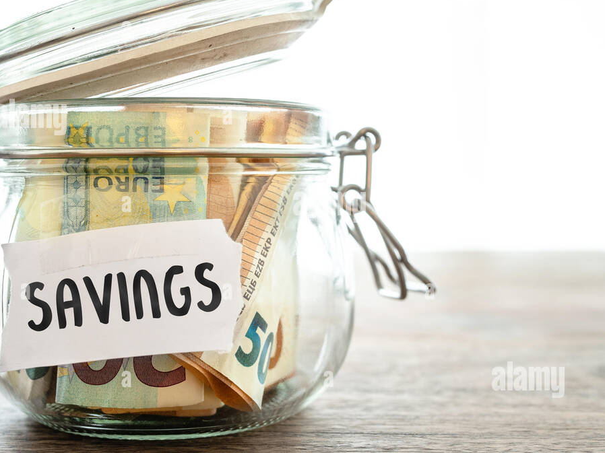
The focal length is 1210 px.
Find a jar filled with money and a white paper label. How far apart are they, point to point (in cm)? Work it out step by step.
Jar filled with money: at (168, 212), depth ≈ 32.3 cm
White paper label: at (120, 293), depth ≈ 31.8 cm
Gap across the image ≈ 2.5 cm
Depth gap = 32.3 − 31.8 = 0.5 cm
Distance = √(gap across the image² + depth gap²) = √(2.5² + 0.5²) = 2.5 cm
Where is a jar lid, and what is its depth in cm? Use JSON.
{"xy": [154, 32], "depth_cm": 32.7}
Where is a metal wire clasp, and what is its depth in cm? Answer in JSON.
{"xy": [366, 206], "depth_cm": 37.1}
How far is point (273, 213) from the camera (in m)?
0.336
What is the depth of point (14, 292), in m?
0.324
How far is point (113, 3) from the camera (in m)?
0.328
